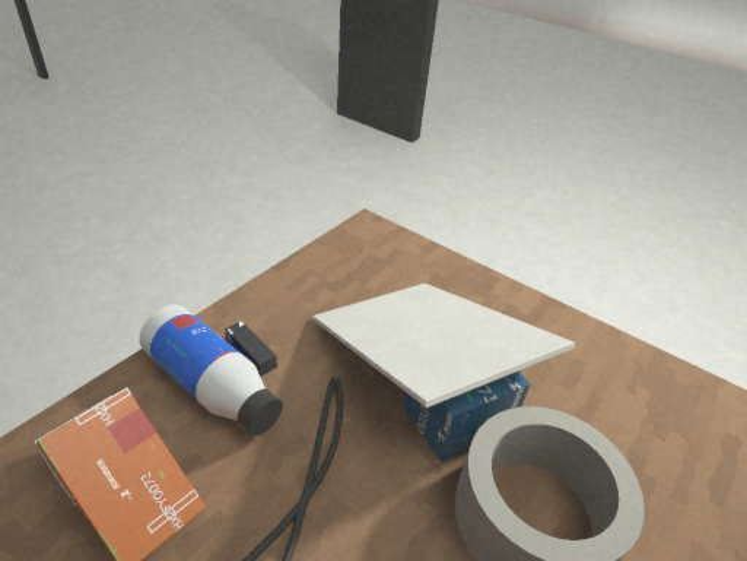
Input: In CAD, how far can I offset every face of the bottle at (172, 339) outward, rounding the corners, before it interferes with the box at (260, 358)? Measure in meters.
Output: 0.01
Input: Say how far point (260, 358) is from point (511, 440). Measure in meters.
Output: 0.20
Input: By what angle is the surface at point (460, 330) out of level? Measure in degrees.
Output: 25
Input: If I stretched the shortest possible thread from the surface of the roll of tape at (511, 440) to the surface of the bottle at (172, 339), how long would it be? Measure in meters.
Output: 0.13
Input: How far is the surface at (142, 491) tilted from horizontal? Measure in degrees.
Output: 37
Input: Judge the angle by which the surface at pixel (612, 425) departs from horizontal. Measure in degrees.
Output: 0
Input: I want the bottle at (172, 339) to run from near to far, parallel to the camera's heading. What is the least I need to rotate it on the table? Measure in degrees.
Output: 53
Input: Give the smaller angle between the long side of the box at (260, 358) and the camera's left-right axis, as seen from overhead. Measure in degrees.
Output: 47
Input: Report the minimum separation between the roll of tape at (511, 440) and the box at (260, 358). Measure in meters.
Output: 0.17
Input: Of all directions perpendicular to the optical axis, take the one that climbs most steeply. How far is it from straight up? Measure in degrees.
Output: 39
